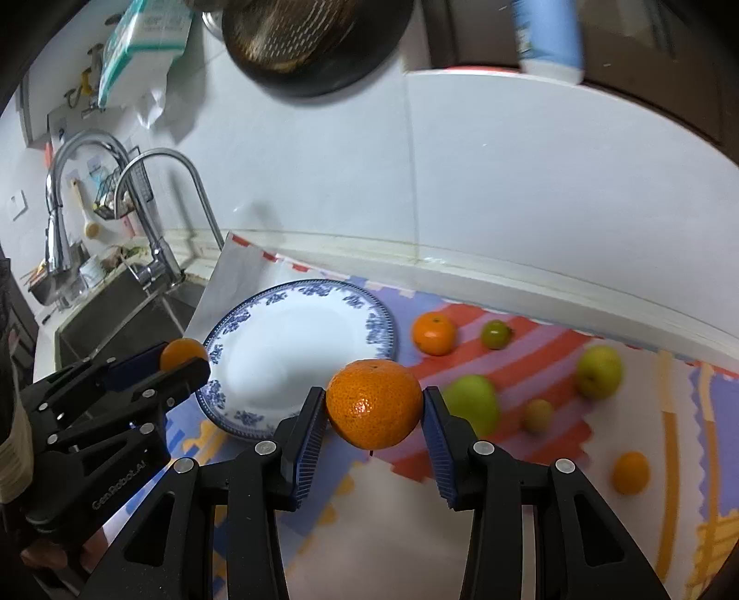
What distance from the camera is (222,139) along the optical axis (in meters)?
0.32

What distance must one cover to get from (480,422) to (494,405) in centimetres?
1.5

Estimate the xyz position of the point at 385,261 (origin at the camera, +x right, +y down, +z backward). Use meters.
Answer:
(0.014, -0.064, -0.325)

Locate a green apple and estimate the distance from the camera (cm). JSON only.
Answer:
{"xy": [471, 406], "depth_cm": 17.7}

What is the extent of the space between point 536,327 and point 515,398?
0.09m

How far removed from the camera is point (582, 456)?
0.16 meters

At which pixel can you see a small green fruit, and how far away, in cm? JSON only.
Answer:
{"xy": [495, 334], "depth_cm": 25.1}

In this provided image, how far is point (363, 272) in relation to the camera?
350 millimetres

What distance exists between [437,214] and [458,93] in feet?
0.42

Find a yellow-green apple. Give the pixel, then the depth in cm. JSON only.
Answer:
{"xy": [598, 371], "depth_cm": 17.9}

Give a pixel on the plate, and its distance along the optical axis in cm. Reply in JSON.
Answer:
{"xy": [295, 295], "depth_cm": 35.3}

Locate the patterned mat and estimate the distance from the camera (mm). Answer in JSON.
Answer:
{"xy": [530, 333], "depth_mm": 262}

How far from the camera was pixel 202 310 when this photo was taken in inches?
12.34

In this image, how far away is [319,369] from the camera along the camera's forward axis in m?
0.27

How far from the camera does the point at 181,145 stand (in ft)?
1.18

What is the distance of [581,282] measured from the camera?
0.764 ft

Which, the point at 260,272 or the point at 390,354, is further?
the point at 260,272

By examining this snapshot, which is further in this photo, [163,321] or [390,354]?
[163,321]

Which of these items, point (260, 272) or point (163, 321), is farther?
point (163, 321)

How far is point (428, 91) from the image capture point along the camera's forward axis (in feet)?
0.62

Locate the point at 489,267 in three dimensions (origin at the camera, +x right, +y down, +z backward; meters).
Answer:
(0.123, -0.053, -0.280)

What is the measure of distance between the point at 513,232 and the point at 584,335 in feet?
0.44
